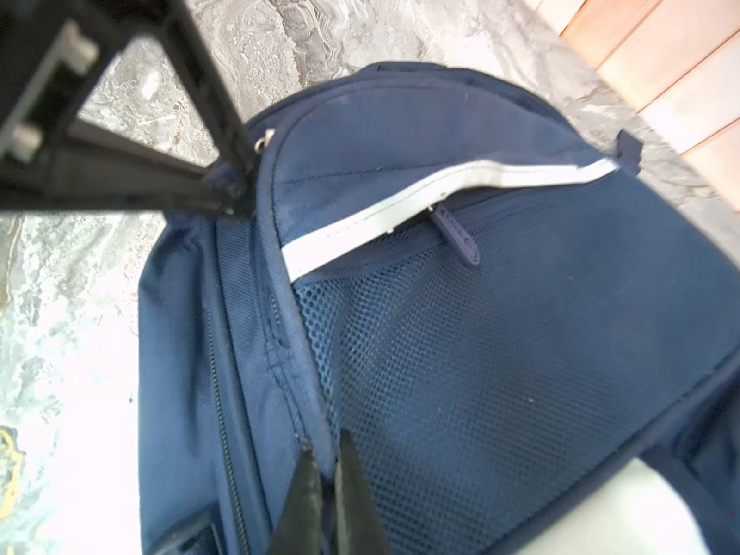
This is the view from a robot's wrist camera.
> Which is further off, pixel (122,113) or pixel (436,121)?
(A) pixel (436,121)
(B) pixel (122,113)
B
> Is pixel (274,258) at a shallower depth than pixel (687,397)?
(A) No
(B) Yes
B
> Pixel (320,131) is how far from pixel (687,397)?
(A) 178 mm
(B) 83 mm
A
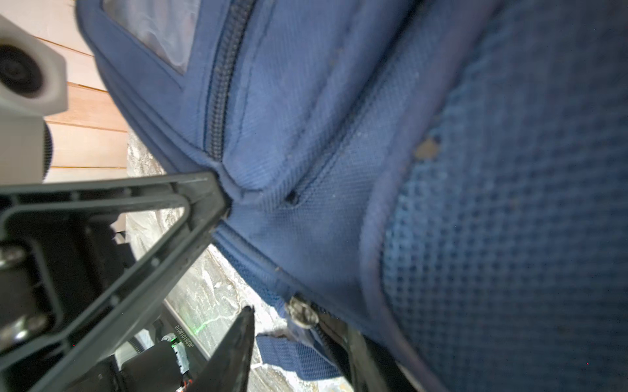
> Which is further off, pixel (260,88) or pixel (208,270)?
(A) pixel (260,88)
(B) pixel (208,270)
B
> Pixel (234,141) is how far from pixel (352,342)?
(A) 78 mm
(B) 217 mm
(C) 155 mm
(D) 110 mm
A
